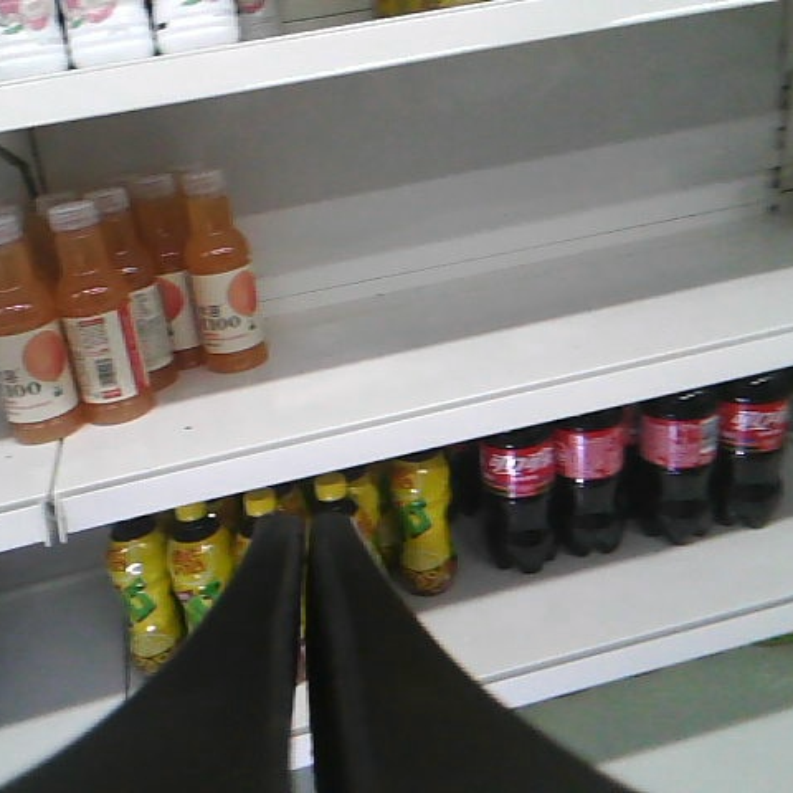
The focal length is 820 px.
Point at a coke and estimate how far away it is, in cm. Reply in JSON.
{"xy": [755, 403], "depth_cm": 88.5}
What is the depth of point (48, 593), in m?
1.022
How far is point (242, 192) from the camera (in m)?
0.934
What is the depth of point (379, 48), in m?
0.558
